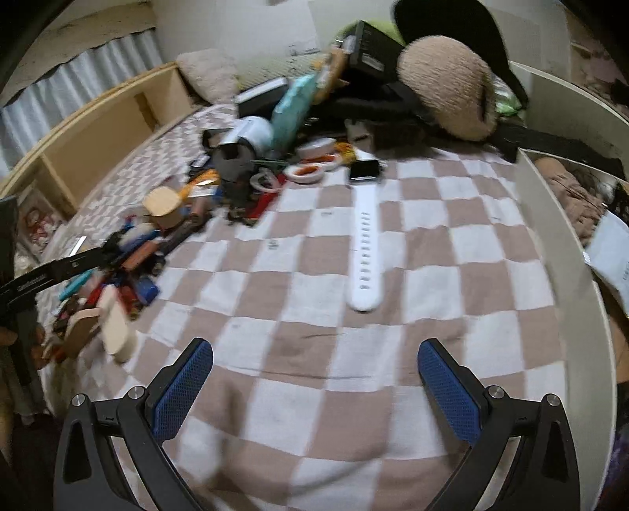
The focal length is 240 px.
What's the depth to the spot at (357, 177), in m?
0.220 m from the camera.

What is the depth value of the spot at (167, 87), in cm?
The camera is 69.5 cm from the spot at (167, 87).

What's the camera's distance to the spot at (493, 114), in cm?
I'd estimate 21.1 cm.

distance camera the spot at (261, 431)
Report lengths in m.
Its depth is about 0.106 m.

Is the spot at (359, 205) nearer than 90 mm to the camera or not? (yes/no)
No.

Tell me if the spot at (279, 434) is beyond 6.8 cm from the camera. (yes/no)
Yes.

